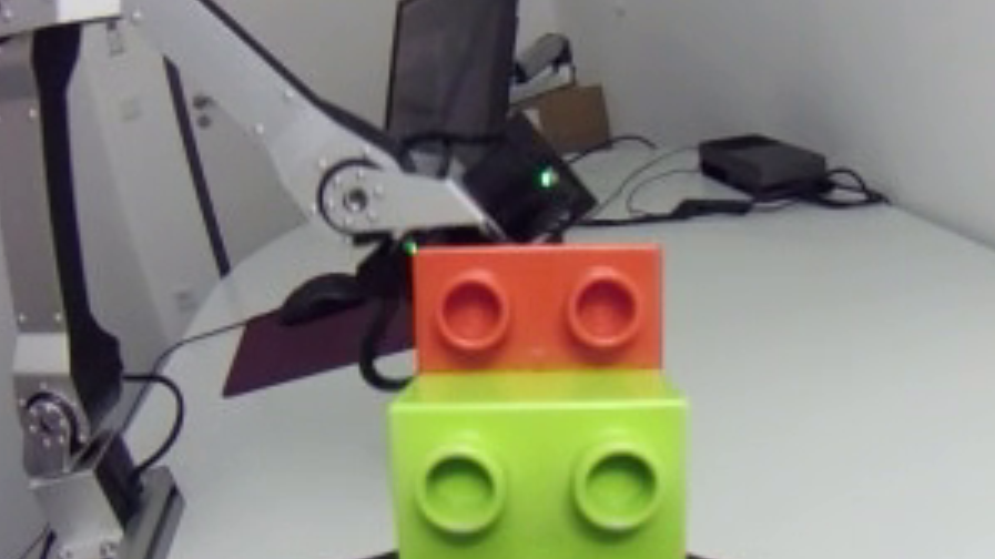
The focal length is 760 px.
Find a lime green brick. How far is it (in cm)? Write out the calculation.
Pixel: (537, 454)
Edges: (397, 519), (683, 519)
Apparent size = 683 - 397 = 286 px
Physical size ≈ 3.2 cm
Depth = focal length × physical size / apparent size = 760 × 3.2 / 286 = 8.5 cm
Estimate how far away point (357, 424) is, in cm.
64.8
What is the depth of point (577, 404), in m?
0.081
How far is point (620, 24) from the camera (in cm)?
190.5
